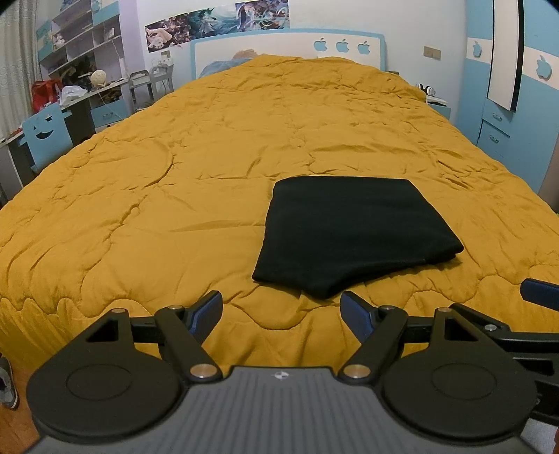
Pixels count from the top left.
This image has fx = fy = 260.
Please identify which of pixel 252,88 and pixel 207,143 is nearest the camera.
Comparing pixel 252,88 with pixel 207,143, the nearer to the camera is pixel 207,143.
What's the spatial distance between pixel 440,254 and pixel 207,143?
The distance from pixel 440,254 to pixel 207,143 is 64.5 cm.
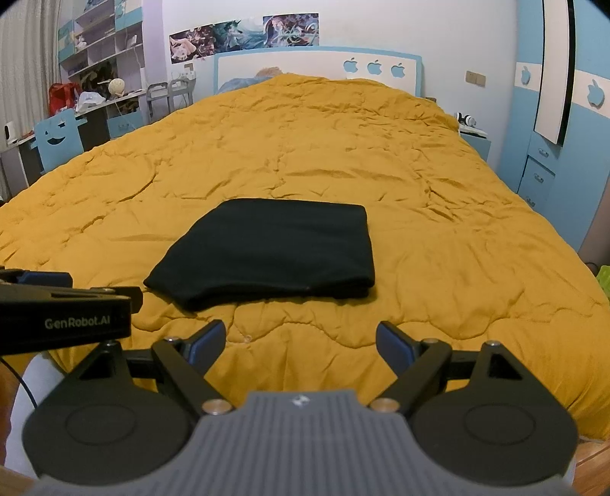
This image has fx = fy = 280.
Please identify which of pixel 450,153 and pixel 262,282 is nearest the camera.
Comparing pixel 450,153 with pixel 262,282, the nearer to the camera is pixel 262,282.
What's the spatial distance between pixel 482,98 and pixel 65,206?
The distance from pixel 482,98 to pixel 65,206 is 254.8 cm.
